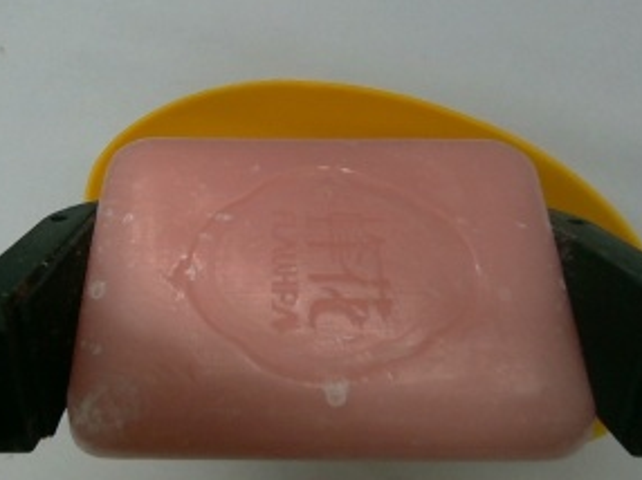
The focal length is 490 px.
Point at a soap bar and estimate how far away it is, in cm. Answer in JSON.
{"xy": [326, 317], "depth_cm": 7.2}
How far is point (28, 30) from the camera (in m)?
0.220
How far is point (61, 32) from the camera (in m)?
0.215
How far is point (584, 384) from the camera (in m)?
0.072
